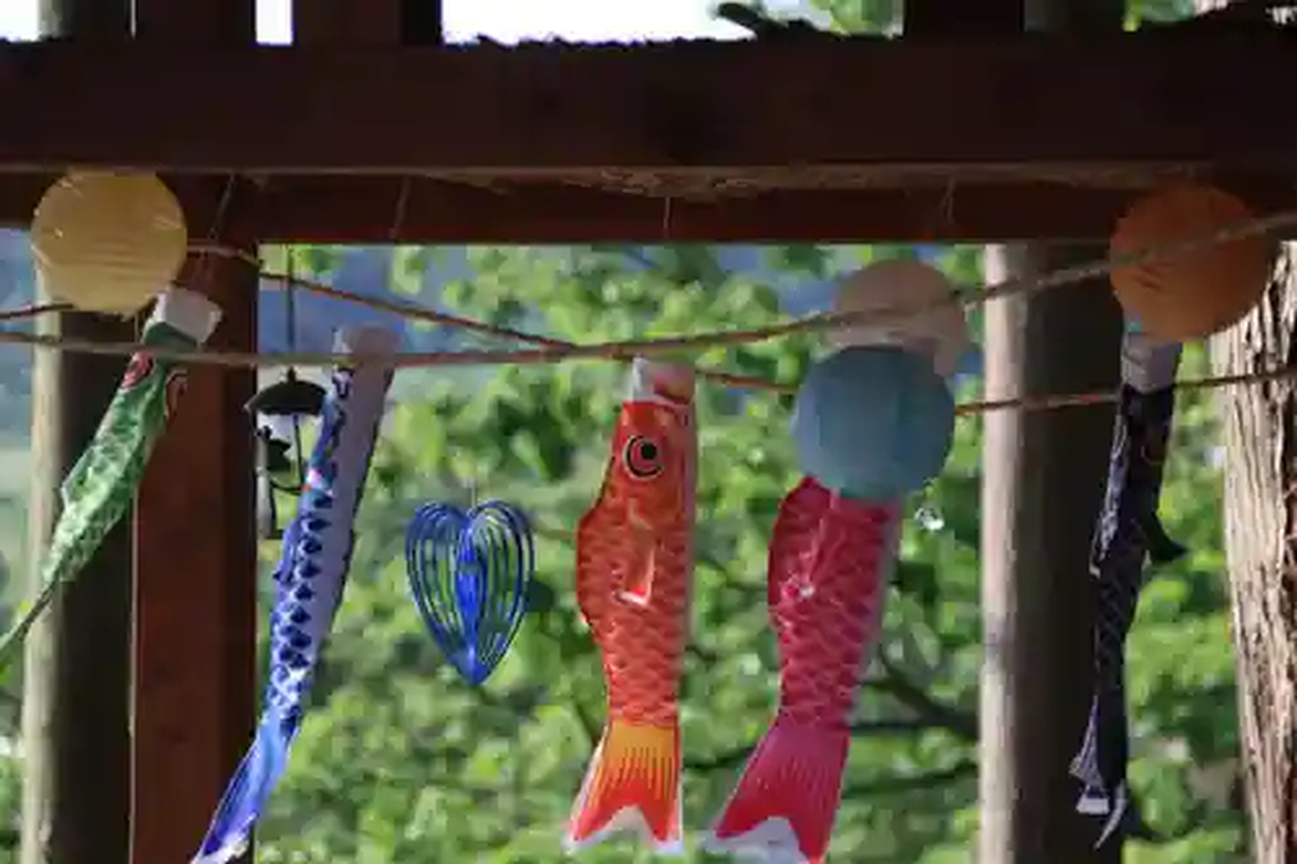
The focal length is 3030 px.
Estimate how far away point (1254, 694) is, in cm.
520.4
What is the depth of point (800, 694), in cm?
370.6
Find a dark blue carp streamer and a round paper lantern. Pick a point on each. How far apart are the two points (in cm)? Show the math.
Dark blue carp streamer: at (1124, 569), depth: about 375.6 cm
Round paper lantern: at (872, 421), depth: about 361.6 cm
Difference across the image: about 37.0 cm
Depth difference = 375.6 - 361.6 = 14.0 cm
Total distance = sqrt(difference across the image^2 + depth difference^2) = sqrt(37.0^2 + 14.0^2) = 39.6 cm
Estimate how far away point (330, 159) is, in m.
3.431
